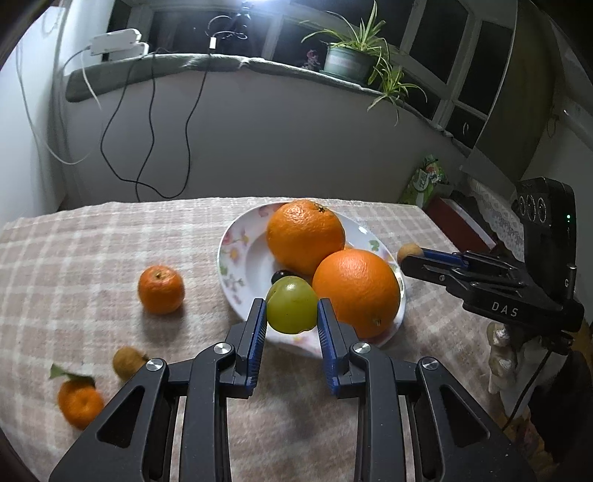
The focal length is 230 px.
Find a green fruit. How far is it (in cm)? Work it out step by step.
Location: (292, 305)
Edge pixels: (265, 300), (316, 304)
Size in the image = sqrt((316 - 265)^2 + (304 - 300)^2) = 51 px
True size: about 2.7 cm
Depth = focal length * true size / size in the image = 230 * 2.7 / 51 = 12.2 cm
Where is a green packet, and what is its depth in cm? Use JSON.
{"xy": [426, 182], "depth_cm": 75.2}
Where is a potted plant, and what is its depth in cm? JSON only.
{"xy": [348, 63], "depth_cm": 47.1}
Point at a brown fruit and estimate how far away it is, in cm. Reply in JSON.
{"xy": [128, 362], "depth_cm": 10.4}
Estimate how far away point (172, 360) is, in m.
0.135
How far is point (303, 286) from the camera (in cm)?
12.2
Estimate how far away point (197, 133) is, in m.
0.445
